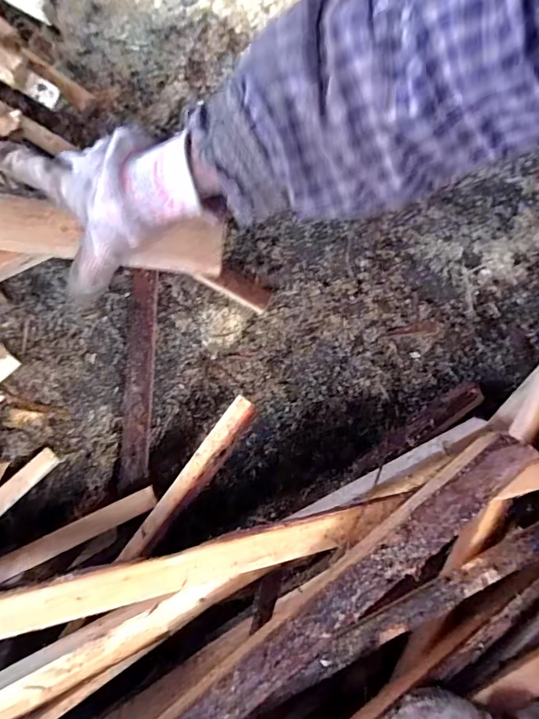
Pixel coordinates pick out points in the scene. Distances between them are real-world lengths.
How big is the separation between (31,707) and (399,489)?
0.275m

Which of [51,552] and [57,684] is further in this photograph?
[51,552]

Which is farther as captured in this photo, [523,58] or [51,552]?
[51,552]

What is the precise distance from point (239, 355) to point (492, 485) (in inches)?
8.74

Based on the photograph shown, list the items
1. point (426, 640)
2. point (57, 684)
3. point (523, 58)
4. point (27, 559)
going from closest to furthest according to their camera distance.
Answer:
point (523, 58)
point (57, 684)
point (426, 640)
point (27, 559)

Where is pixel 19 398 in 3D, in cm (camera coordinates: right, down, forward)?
(-22.4, 3.9, 36.6)

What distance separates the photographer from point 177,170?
0.311 m

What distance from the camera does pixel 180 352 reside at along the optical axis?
0.390m

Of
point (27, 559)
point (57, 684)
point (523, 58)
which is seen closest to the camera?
point (523, 58)

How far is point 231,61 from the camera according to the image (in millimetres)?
475

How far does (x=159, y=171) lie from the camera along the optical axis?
1.023ft

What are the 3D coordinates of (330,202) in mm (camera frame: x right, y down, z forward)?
(36, -96, 290)

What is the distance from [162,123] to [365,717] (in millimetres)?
505

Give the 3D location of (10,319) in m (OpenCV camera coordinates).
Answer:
(-0.238, -0.032, 0.382)

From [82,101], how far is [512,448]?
456 millimetres

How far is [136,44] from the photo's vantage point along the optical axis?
0.471 metres

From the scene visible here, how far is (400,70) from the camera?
229 millimetres

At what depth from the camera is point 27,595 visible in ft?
0.784

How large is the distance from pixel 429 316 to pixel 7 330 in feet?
1.252

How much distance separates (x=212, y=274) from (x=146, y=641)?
0.919ft

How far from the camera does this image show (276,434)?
1.215 feet

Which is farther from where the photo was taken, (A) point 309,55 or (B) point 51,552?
(B) point 51,552

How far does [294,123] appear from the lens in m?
0.270
